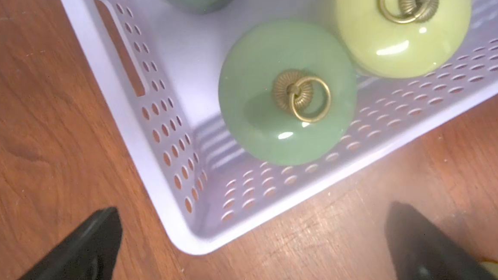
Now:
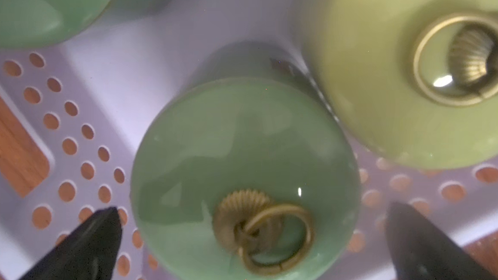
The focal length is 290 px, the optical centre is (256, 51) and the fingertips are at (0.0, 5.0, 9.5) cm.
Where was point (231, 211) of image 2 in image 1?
[283, 83]
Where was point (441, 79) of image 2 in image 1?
[394, 11]
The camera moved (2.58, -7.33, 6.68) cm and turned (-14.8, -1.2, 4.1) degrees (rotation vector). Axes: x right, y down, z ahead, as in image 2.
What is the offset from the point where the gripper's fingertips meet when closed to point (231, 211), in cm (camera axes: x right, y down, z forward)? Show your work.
In image 1: (283, 83)
Lens distortion: small
With the camera's turn undone = (283, 83) rotated by (14.8, 1.2, -4.1) degrees = (289, 5)
Shift in y = 5 - 211 = -206 px
Pixels from centre = 5 - 51 = -46 px
Depth = (focal length × move down - pixels from centre × move ahead) / shift = (290 × (-7.33) - (-46) × 6.68) / (-206) = (-2125.7 - (-307.28)) / (-206) = -1818.42 / (-206) = 8.8 cm
Right of the camera ≈ -0.7 cm
Down from the camera ≈ 4.6 cm
From the fingertips = (right, down, depth) - fingertips = (-0.7, 4.6, 8.8) - (0.0, 5.0, 9.5) = (-0.7, -0.4, -0.7) cm
Between the fingers? yes
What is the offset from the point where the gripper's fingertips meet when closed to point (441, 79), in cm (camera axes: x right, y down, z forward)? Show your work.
In image 1: (394, 11)
Lens distortion: small
With the camera's turn undone = (394, 11) rotated by (14.8, 1.2, -4.1) degrees = (406, -82)
Shift in y = -82 - 79 = -161 px
Pixels from centre = -82 - 51 = -133 px
Depth = (focal length × move down - pixels from centre × move ahead) / shift = (290 × (-7.33) - (-133) × 6.68) / (-161) = (-2125.7 - (-888.44)) / (-161) = -1237.26 / (-161) = 7.7 cm
Right of the camera = (x - centre x) × depth / focal length = (441 - 256) × 7.7 / 290 = 4.9 cm
Down from the camera = (y - centre y) × depth / focal length = (79 - 51) × 7.7 / 290 = 0.7 cm
From the fingertips = (right, down, depth) - fingertips = (4.9, 0.7, 7.7) - (0.0, 5.0, 9.5) = (4.9, -4.3, -1.8) cm
Between the fingers? no
